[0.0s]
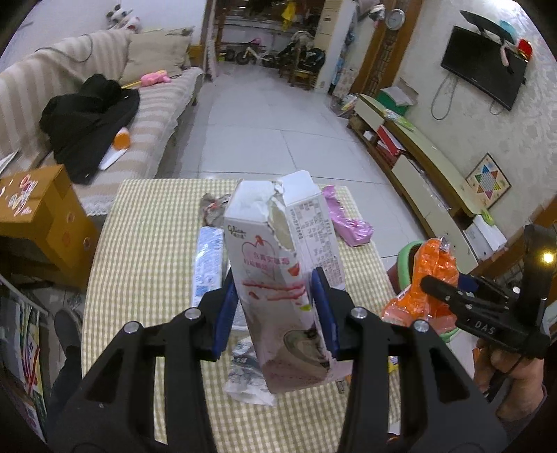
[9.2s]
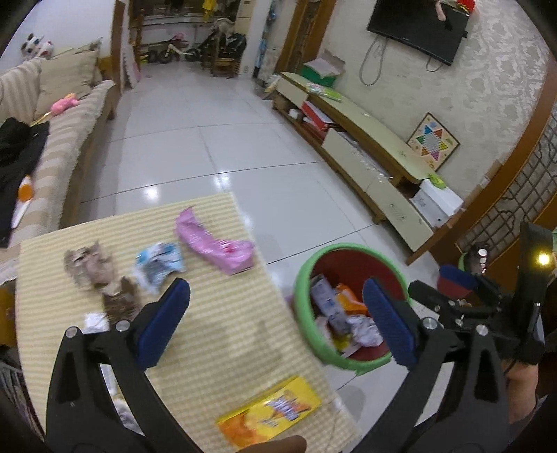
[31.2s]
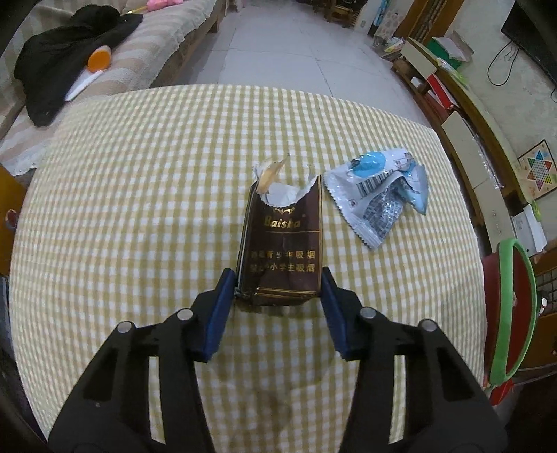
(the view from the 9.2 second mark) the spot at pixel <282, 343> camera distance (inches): 11
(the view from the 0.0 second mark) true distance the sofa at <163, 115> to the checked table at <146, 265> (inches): 28
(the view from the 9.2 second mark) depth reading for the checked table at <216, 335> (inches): 11
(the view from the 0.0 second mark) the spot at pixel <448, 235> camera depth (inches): 39
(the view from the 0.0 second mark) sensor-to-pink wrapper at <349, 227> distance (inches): 16
